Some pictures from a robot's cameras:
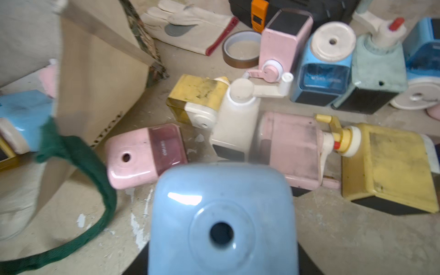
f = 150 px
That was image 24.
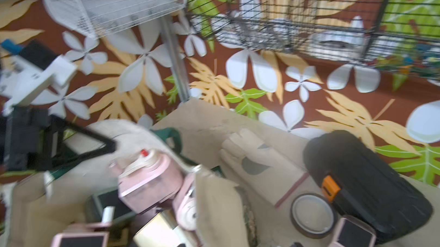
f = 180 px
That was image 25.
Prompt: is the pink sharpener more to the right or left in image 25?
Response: right

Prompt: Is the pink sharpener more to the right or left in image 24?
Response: left

